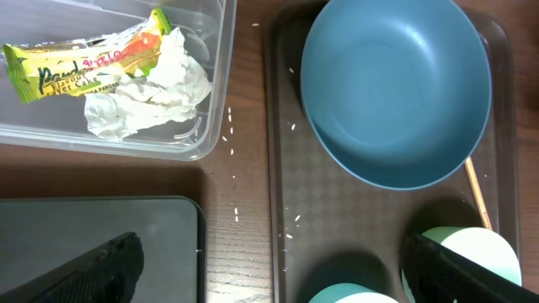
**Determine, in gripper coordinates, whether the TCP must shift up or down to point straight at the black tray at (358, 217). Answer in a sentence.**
To aim directly at the black tray at (358, 217), the end effector must shift, in its own frame, down.

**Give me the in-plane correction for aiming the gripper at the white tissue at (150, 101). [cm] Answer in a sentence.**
Shift 9.8 cm to the left and 1.2 cm up.

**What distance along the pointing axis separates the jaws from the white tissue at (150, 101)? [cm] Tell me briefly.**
The white tissue at (150, 101): 14.6 cm.

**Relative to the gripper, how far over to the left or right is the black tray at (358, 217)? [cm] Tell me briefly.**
Something like 9.4 cm to the right.

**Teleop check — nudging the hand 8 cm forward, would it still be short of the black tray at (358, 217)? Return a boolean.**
true

